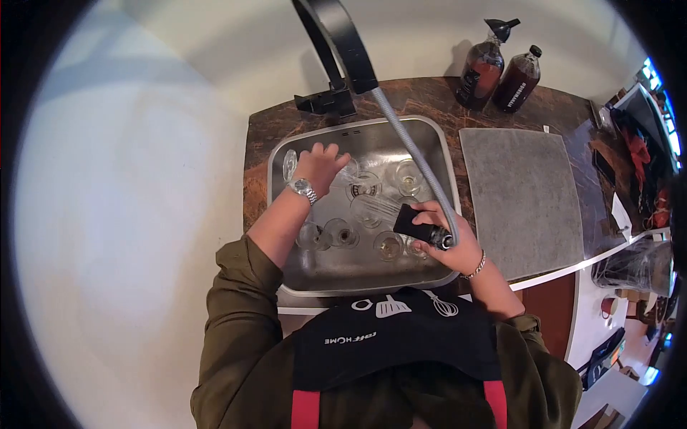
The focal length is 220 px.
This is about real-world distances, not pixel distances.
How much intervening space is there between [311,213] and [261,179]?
0.19 metres

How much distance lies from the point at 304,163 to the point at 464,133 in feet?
1.30

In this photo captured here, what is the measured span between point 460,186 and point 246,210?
0.56m

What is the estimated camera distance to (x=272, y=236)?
1.044 ft

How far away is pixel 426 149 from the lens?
0.58 m

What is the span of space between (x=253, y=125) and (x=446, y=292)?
72.9cm

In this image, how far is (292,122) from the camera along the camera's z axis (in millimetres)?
571

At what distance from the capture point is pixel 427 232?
306mm

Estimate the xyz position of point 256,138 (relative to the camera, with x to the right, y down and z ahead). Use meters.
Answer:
(-0.292, -0.258, 0.590)

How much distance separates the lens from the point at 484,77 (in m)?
0.35

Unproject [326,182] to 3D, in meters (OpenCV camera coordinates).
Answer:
(-0.050, -0.077, 0.413)

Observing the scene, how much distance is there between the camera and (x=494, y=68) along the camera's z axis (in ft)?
1.03

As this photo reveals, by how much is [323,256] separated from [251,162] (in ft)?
1.19

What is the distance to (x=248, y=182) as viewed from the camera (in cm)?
57.5

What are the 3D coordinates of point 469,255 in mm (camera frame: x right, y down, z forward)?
(174, 49, 293)

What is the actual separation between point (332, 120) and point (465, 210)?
0.41m

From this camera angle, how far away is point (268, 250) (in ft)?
1.02

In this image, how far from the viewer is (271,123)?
58.3 centimetres
